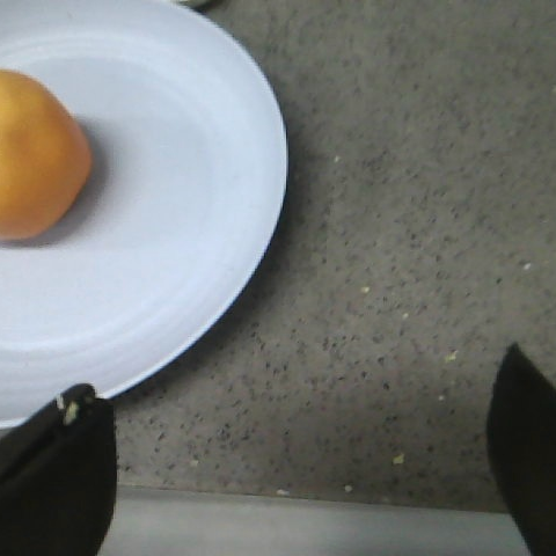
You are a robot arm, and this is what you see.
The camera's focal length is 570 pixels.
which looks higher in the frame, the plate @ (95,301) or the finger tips The plate @ (95,301)
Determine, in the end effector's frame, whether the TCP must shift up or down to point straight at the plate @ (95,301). Down
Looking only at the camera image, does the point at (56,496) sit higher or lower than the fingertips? Lower
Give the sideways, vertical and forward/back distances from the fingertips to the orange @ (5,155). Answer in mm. Left: 111 millimetres, up: 33 millimetres and forward: 122 millimetres
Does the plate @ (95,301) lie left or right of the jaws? Left
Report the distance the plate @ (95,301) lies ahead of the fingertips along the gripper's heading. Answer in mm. Around 133 millimetres
